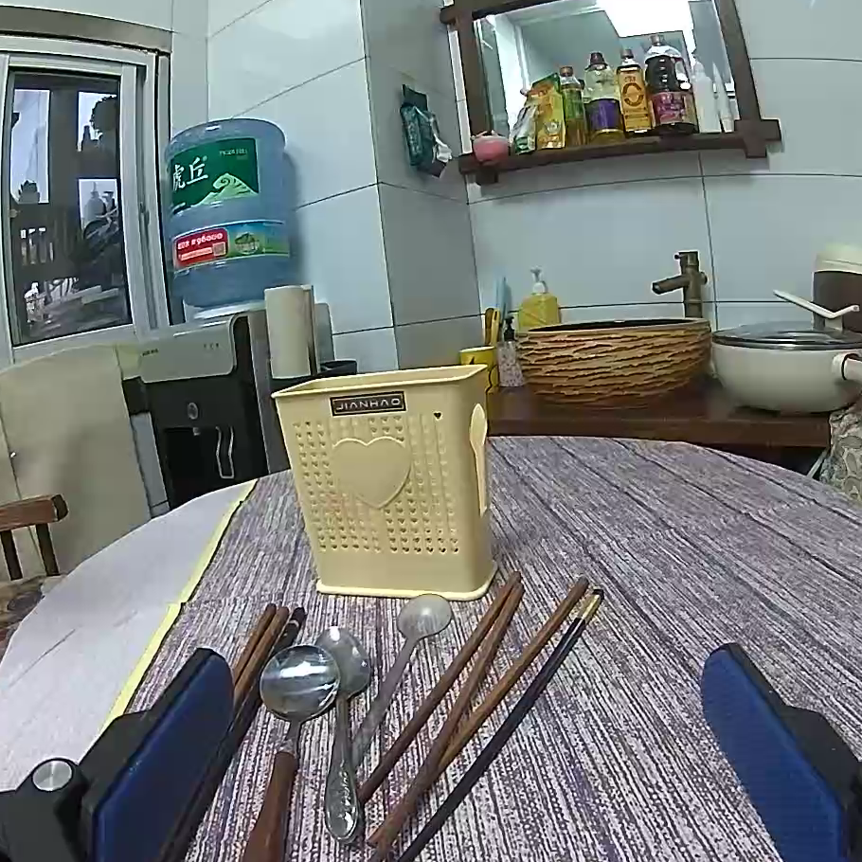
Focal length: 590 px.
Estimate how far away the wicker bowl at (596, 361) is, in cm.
99.5
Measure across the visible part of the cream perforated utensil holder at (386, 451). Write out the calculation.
True span ≈ 13.6 cm
Edges: (296, 488), (487, 481)
Span in pixels = sqrt((487 - 296)^2 + (488 - 481)^2) = 191 px
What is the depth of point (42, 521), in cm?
75.1
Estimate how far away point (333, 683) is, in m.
0.30
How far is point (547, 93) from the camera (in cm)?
111.2
